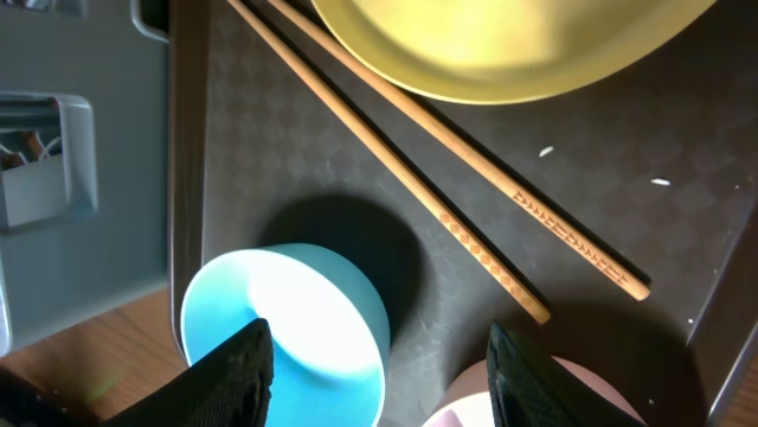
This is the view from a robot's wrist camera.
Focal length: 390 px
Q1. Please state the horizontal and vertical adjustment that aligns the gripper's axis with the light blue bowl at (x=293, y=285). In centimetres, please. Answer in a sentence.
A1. To line the gripper up with the light blue bowl at (x=293, y=285) in its own frame, it should move 5.1 centimeters left and 6.7 centimeters down.

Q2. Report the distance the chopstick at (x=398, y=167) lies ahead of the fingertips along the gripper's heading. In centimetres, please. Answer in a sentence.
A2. In the gripper's forward direction, the gap from the tips to the chopstick at (x=398, y=167) measures 11.5 centimeters.

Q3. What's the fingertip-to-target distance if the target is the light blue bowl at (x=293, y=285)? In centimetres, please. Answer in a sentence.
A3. Measured from the fingertips, the light blue bowl is 14.9 centimeters away.

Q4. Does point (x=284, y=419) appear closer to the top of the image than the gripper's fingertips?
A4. No.

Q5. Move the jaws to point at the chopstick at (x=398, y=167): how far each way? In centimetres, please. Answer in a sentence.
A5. To point right at the chopstick at (x=398, y=167), I need to shift 1.1 centimeters right and 1.0 centimeters up.

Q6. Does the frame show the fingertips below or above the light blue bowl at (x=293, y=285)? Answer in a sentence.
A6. In the frame, the fingertips are below the light blue bowl at (x=293, y=285).

